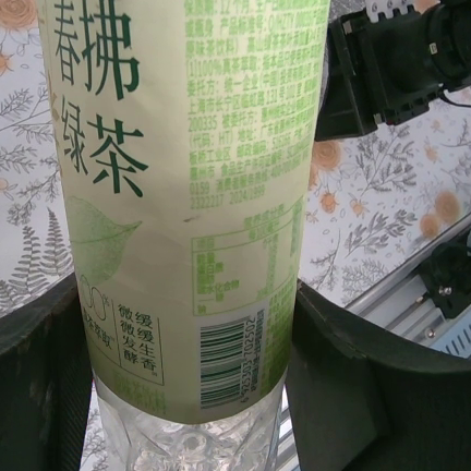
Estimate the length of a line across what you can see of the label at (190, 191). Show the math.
Real size: about 4.9 cm
Opposite edges: (63, 191), (305, 191)
Apparent size = 305 - 63 = 242 px
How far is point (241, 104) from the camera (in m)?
0.07
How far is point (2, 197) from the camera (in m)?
0.33
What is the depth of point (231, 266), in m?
0.08
